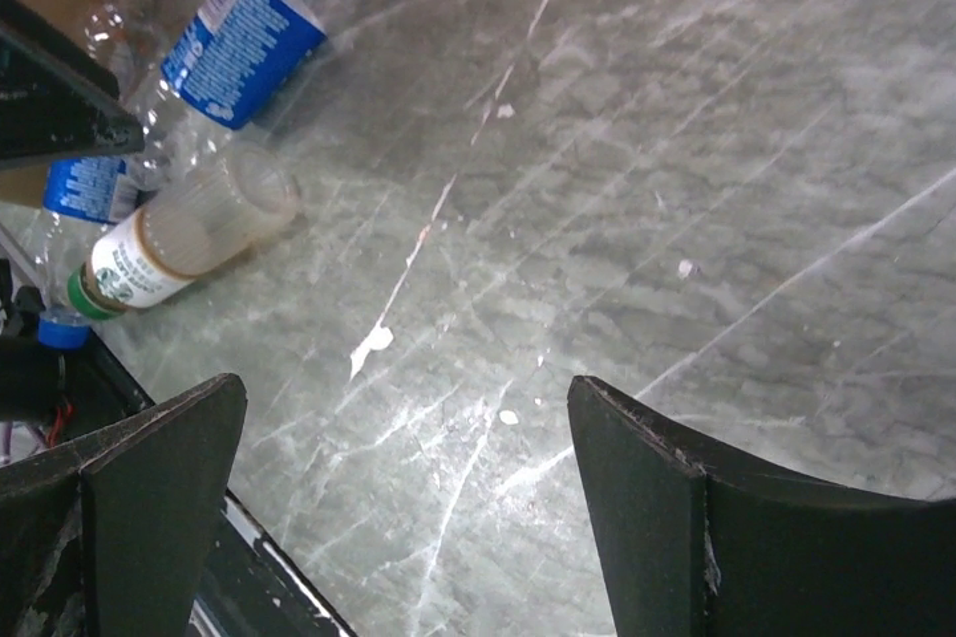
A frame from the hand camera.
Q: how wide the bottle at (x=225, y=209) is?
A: 4.9 cm.
